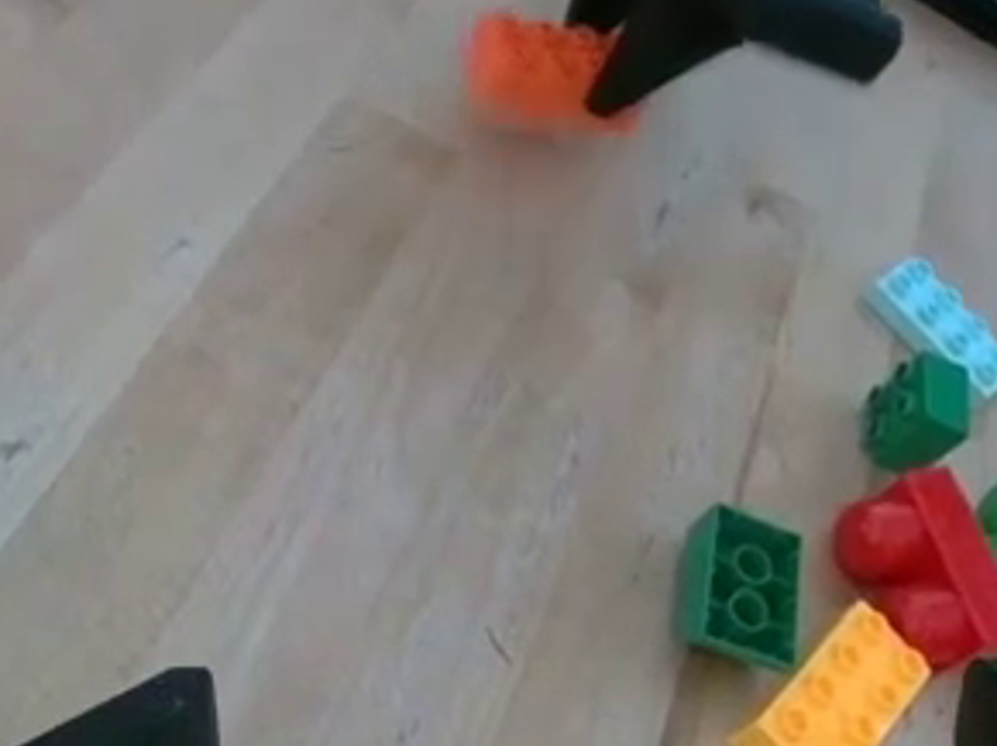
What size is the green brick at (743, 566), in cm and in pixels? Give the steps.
Actual size ≈ 4.4 cm
Endpoints: (733, 653), (749, 517)
Size in the image = √((749 − 733)² + (653 − 517)²) = 137 px
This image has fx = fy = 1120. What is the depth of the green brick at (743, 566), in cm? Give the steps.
Depth = focal length × actual size / size in the image = 1120 × 4.4 / 137 = 36.0 cm
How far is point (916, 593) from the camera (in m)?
0.355
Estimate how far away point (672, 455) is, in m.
0.379
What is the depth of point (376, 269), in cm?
37.6
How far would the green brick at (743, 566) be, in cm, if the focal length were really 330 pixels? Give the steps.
Depth = focal length × actual size / size in the image = 330 × 4.4 / 137 = 10.6 cm
